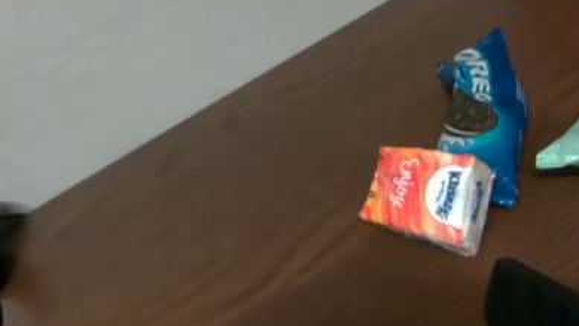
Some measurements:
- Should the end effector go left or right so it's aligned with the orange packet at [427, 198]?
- right
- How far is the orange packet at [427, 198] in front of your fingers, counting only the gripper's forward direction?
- 17.1cm
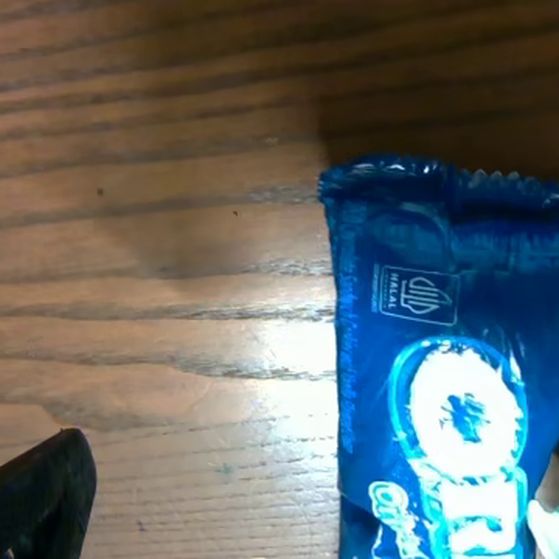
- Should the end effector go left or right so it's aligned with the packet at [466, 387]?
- right
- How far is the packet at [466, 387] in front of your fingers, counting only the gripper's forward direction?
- 1.0cm
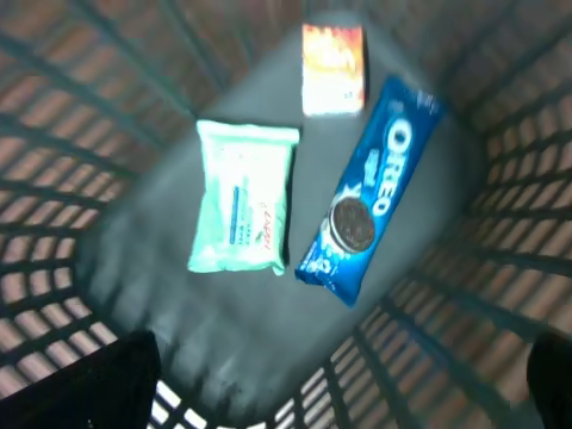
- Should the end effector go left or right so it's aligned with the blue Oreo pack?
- right
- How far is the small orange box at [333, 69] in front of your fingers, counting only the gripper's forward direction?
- 30.4cm
